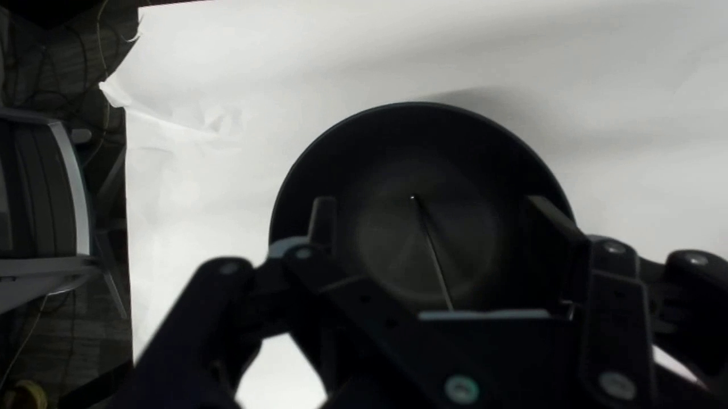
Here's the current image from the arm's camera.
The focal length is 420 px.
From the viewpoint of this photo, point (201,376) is 76 mm away.
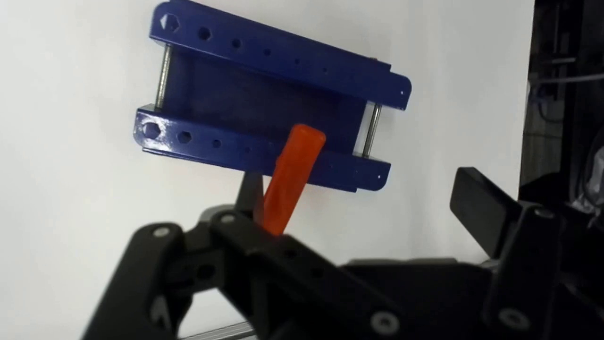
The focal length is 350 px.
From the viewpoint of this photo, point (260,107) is 300 mm away.
